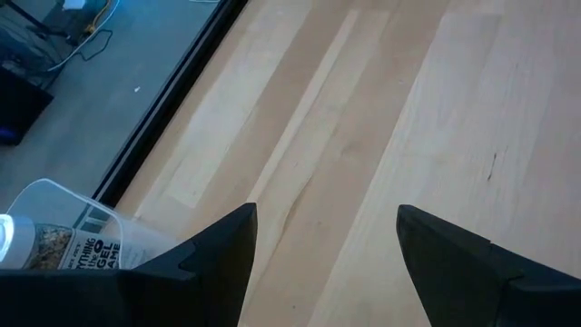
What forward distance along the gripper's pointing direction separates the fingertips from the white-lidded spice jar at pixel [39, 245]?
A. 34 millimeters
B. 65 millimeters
B
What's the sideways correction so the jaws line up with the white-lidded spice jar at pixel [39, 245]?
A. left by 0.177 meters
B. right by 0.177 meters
A
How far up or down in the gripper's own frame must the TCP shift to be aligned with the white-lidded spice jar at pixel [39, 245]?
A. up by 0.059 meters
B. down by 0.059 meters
B
